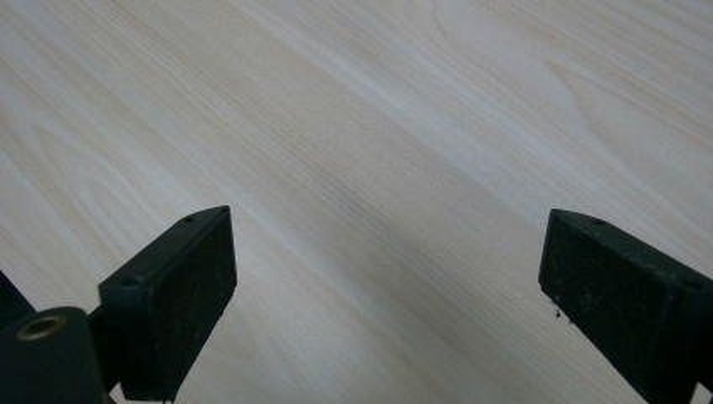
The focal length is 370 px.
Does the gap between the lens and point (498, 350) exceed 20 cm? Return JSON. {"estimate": false}
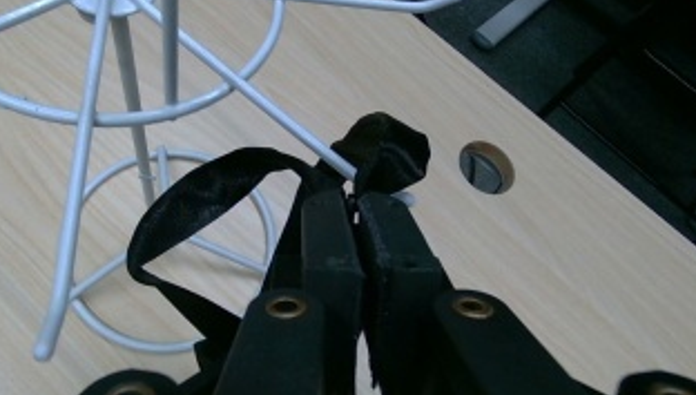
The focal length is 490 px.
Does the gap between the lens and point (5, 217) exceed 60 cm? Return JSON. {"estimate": false}
